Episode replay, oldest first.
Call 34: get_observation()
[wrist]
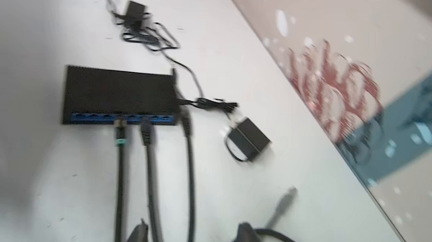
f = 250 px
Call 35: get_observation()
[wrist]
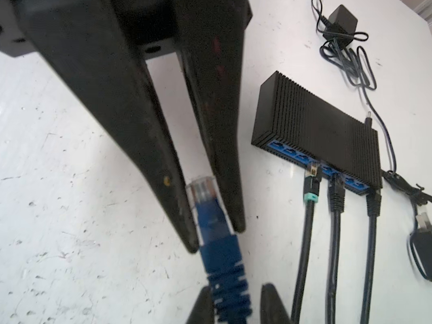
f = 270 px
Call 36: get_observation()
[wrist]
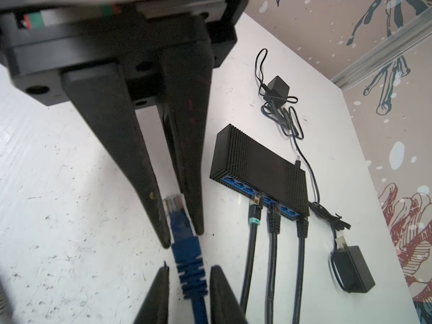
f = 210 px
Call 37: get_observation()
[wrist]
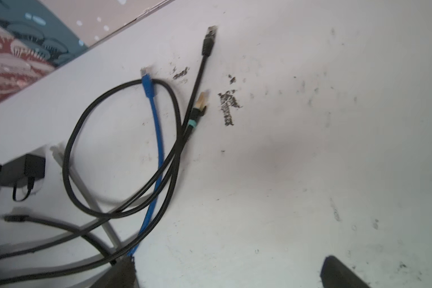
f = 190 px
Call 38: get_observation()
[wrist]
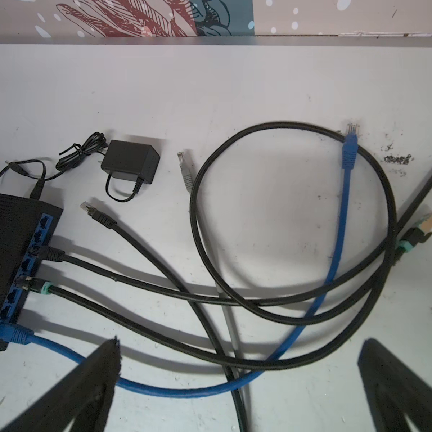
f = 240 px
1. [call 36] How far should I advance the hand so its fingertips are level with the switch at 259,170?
~0.162 m
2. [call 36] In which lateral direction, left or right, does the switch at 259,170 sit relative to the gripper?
right
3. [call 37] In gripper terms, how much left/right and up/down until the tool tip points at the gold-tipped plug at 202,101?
0.031 m to the left, 0.039 m up
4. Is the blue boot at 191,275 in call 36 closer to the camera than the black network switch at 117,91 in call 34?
yep
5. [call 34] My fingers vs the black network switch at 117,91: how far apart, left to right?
0.091 m to the left
